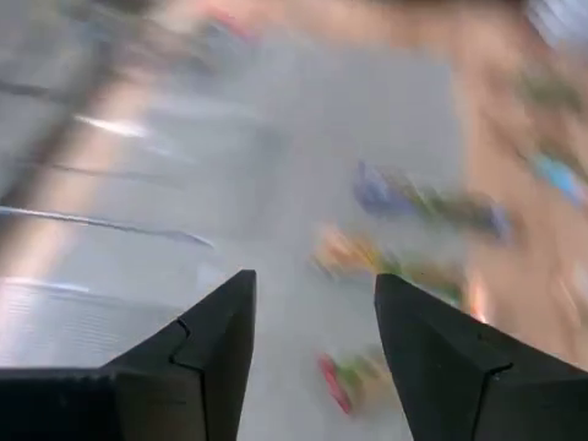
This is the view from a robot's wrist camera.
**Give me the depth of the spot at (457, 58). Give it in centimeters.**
48.8 centimeters

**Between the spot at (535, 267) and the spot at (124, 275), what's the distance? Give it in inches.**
13.9 inches

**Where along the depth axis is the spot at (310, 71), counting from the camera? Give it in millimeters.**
482 millimeters

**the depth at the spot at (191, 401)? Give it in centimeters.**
4.7 centimeters

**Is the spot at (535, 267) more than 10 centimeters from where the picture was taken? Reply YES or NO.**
YES

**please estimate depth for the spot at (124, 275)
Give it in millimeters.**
341 millimeters

